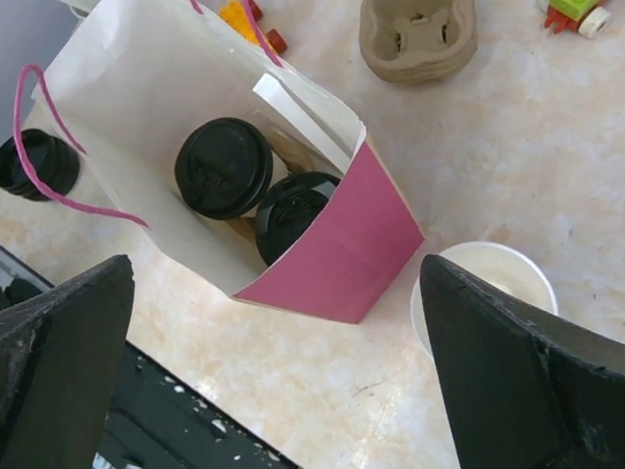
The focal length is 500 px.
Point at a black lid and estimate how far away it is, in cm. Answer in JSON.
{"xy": [223, 166], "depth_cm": 42.5}
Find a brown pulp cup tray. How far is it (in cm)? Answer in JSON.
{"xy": [416, 39], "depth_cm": 50.3}
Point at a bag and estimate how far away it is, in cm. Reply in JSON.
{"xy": [155, 70], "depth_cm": 39.0}
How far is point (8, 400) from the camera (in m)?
0.081
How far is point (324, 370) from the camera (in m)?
0.486
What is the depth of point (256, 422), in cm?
49.8
